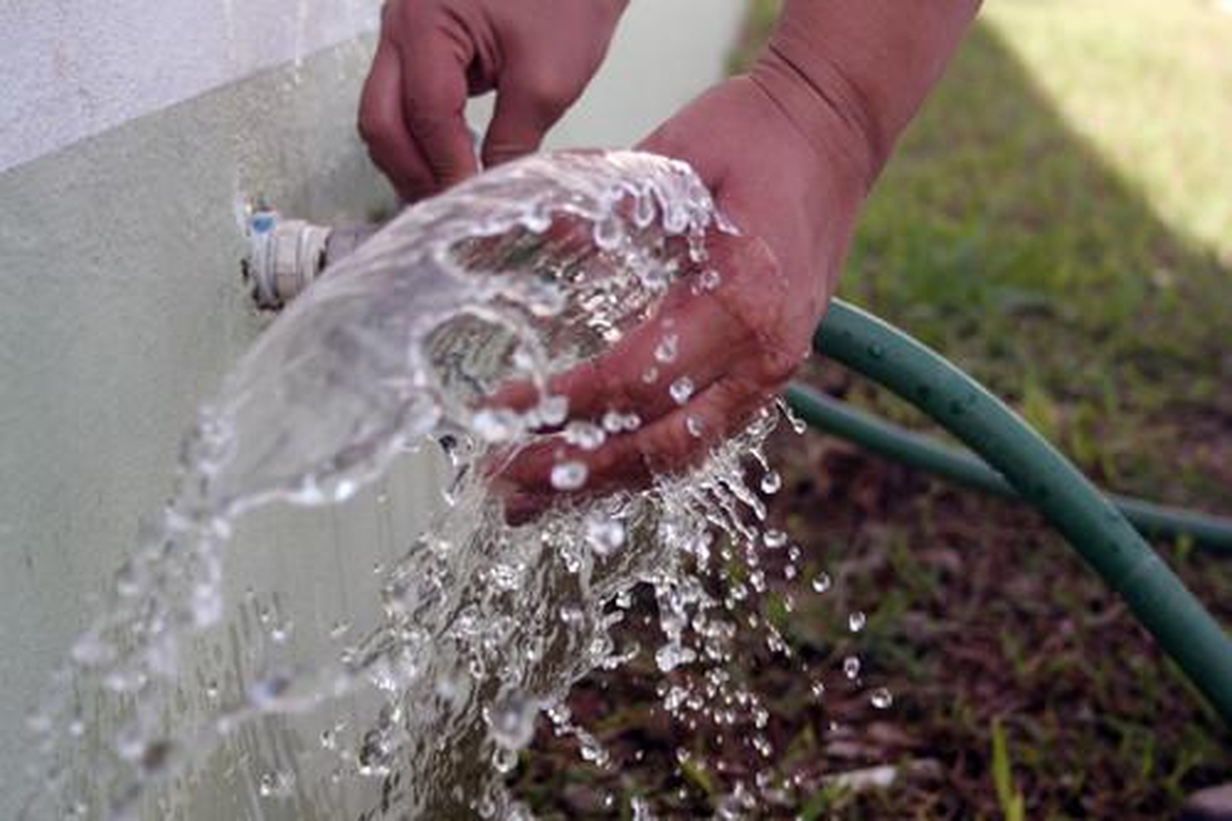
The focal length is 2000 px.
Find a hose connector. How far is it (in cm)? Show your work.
Position in the image: (294, 255)
Opposite edges: (247, 274), (373, 225)
Size in pixels = √((373 − 247)² + (274 − 225)²) = 135 px
Actual size ≈ 4.5 cm
Distance from the camera = focal length × actual size / size in pixels = 2000 × 4.5 / 135 = 66.7 cm
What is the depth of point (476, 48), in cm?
70.9
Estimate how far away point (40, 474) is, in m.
0.560
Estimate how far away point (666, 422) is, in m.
0.580
